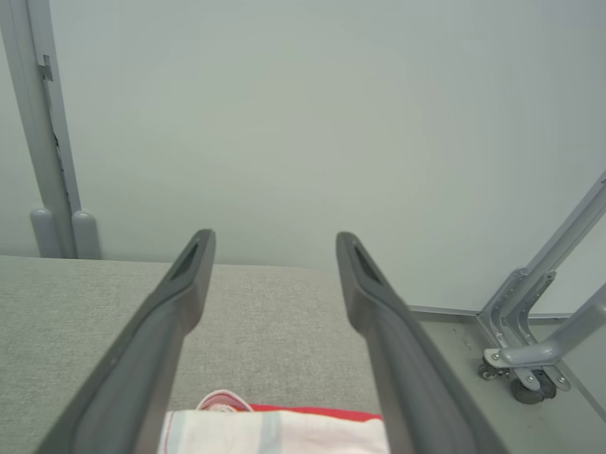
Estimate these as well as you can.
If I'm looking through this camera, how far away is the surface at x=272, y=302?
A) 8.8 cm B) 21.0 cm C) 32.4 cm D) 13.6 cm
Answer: C
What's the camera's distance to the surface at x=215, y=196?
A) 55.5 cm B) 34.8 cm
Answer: A
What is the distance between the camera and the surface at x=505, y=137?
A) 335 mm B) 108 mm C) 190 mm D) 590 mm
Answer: D
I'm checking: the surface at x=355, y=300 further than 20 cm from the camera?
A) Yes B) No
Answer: B
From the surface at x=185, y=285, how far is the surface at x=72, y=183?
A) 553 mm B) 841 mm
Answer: A
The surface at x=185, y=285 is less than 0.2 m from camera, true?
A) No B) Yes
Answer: B
